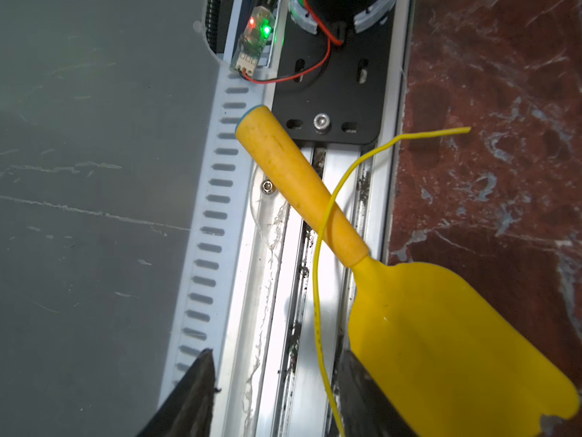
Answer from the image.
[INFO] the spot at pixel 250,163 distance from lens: 6.7 inches.
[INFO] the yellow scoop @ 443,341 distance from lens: 5.3 inches.
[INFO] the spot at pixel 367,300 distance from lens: 5.7 inches.
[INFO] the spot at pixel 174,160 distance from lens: 7.1 inches.
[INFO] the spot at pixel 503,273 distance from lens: 5.6 inches.
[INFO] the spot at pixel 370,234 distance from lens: 6.2 inches.
